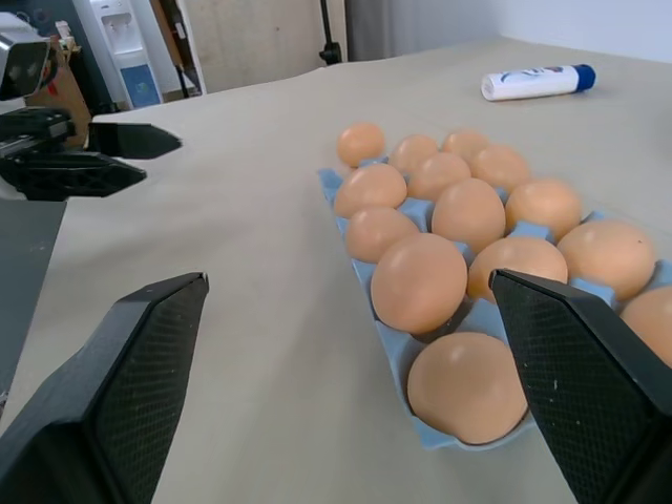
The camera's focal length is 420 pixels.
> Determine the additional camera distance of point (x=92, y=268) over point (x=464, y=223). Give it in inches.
Roughly 3 inches
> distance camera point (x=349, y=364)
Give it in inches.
Roughly 8 inches
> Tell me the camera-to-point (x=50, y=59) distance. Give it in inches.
Roughly 11 inches
